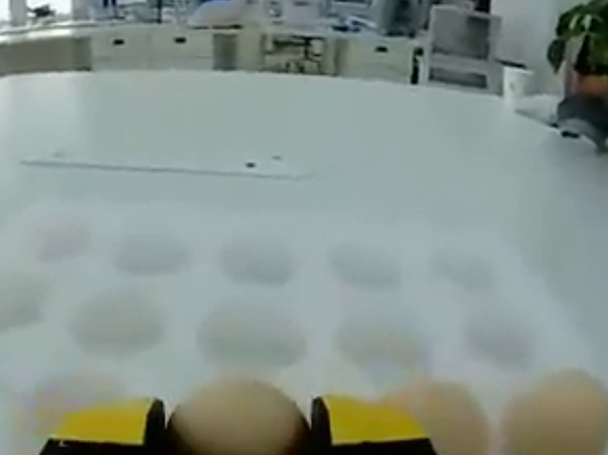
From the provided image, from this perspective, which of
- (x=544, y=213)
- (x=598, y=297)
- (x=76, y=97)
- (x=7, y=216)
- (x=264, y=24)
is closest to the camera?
(x=598, y=297)

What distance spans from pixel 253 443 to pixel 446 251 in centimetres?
16.8

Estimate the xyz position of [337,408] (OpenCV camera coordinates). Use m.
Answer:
(0.010, 0.046, 0.105)

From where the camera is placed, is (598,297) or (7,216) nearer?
(598,297)

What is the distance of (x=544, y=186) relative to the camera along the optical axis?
444 mm

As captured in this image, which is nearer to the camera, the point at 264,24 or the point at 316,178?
the point at 316,178

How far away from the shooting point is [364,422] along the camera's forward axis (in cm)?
9.9

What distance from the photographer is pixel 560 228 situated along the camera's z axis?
35.4 cm

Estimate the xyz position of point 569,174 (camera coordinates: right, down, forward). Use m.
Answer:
(0.343, -0.060, 0.489)

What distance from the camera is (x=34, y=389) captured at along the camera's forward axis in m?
0.124

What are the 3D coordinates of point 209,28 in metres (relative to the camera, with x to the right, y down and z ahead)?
(-0.547, -1.213, 2.445)

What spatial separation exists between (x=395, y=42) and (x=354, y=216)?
8.025 ft

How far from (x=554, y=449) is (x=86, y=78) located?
3.189 ft

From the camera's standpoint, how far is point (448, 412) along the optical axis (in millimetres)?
116

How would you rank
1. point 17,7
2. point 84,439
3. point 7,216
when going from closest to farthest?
point 84,439
point 7,216
point 17,7

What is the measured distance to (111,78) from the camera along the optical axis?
814 millimetres

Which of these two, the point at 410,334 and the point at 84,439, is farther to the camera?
the point at 410,334

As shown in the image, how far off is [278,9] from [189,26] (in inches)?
35.25

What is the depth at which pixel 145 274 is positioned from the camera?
0.637 feet

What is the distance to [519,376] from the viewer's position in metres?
0.152

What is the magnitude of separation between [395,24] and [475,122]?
2.824 m

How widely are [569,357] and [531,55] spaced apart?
133.94 inches

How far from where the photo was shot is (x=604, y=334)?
22.7cm
